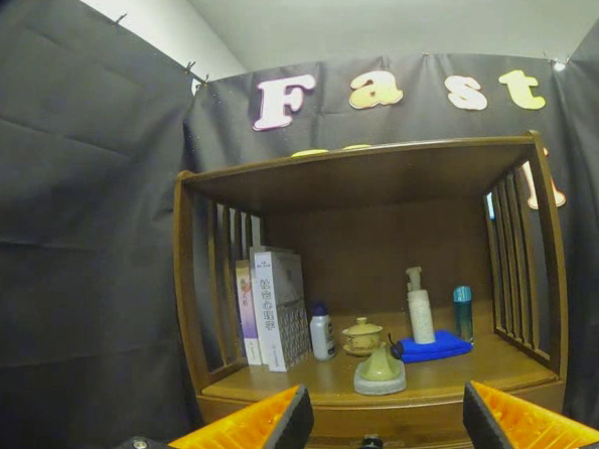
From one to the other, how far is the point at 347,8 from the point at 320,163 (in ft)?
7.662

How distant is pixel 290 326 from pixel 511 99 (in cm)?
144.9

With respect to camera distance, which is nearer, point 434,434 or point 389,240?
point 434,434

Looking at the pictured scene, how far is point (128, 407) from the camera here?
2.429ft

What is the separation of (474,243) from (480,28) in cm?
215.3

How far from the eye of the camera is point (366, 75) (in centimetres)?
139.1

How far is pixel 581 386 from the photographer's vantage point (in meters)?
0.759

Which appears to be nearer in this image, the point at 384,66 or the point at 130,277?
the point at 130,277

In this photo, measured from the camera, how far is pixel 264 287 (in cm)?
56.3

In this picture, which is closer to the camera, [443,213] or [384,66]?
[443,213]

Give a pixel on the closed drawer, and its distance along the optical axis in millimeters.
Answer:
(373, 441), 319 millimeters

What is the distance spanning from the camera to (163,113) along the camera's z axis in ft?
4.284

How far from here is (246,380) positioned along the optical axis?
19.56 inches

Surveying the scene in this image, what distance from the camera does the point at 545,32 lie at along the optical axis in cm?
148.7

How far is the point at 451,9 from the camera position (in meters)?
1.734

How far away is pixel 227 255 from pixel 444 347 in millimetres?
444

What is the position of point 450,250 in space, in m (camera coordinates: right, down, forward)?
(0.334, 0.064, 0.677)

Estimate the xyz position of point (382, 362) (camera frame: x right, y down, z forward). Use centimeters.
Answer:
(10.5, 21.8, 40.5)
